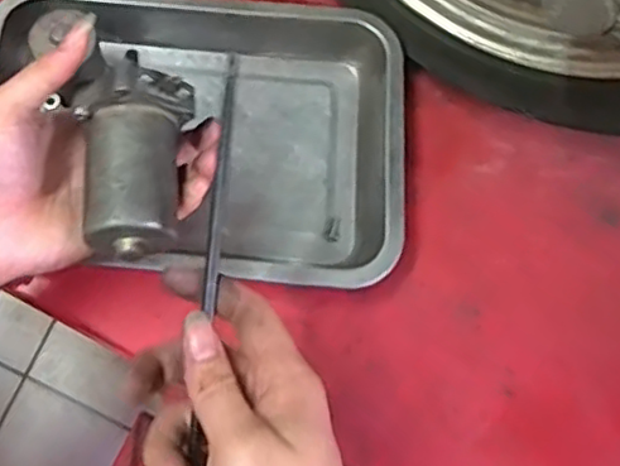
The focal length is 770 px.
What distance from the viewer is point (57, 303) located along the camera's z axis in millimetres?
530

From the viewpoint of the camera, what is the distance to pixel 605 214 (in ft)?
1.963

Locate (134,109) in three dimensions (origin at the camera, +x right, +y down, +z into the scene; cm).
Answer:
(-9.2, -6.4, 39.0)

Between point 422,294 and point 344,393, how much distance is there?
3.56 inches

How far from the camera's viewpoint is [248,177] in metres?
0.576

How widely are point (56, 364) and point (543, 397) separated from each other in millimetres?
510

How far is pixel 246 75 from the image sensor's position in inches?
23.31

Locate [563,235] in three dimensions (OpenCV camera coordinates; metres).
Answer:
(0.178, -0.001, 0.593)

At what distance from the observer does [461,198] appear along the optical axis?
59.8 centimetres

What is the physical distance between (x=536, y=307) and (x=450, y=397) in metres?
0.088

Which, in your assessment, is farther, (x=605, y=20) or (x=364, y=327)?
(x=364, y=327)

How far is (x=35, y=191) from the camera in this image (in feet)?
1.292

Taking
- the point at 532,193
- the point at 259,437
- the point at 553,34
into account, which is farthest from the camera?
the point at 532,193

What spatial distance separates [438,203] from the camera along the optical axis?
59.5 centimetres

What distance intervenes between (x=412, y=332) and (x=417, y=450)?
0.075 metres

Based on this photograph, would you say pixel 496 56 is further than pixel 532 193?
No

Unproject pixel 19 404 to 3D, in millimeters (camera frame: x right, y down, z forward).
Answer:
(-313, 184, 819)

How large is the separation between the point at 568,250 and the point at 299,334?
202mm

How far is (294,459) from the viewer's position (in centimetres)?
31.9

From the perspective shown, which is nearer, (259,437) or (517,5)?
(259,437)

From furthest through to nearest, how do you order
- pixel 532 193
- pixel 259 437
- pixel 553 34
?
pixel 532 193, pixel 553 34, pixel 259 437

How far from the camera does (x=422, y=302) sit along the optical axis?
57.3 cm

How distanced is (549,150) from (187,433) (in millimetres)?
382
